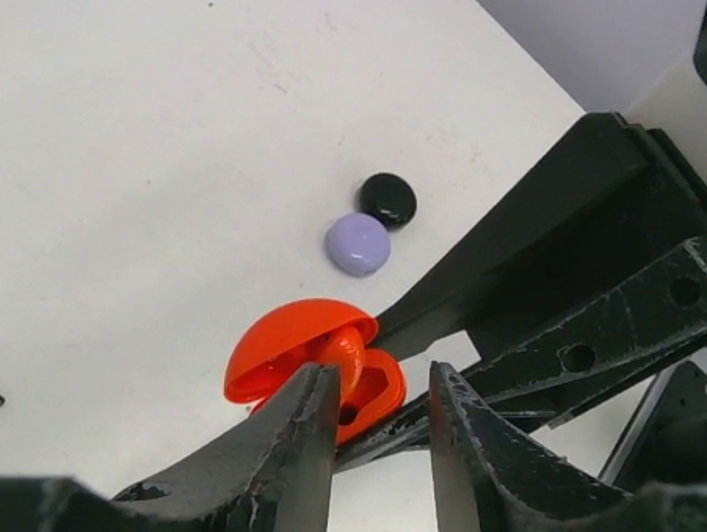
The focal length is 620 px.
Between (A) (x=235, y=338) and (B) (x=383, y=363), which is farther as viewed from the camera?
(A) (x=235, y=338)

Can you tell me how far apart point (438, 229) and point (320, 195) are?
4.16 inches

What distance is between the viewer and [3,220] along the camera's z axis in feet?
1.324

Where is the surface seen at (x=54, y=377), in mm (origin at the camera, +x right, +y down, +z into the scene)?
(-180, 67, 372)

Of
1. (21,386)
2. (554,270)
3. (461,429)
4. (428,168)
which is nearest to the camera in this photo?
(461,429)

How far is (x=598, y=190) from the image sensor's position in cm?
17.1

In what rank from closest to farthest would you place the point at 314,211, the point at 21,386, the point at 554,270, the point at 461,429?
1. the point at 461,429
2. the point at 554,270
3. the point at 21,386
4. the point at 314,211

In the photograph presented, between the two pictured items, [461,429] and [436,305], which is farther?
[436,305]

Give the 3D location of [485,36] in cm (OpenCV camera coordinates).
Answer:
(14.3, -24.6, 66.9)

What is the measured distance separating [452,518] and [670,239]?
0.115 meters

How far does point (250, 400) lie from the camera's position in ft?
0.588

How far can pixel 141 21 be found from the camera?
51.3 centimetres

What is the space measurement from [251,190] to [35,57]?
0.182 m

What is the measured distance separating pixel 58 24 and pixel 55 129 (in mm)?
97

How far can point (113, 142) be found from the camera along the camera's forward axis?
45.6cm

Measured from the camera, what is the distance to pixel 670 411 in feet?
1.695

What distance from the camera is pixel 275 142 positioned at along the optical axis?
0.507 meters

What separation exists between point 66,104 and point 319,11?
0.254 m

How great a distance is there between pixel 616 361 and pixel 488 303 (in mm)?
56

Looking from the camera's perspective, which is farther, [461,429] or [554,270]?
[554,270]

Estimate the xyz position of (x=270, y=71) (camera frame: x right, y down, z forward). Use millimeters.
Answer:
(-71, -166, 539)

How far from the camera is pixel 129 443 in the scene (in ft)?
1.213

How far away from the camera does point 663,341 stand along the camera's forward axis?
0.157 m
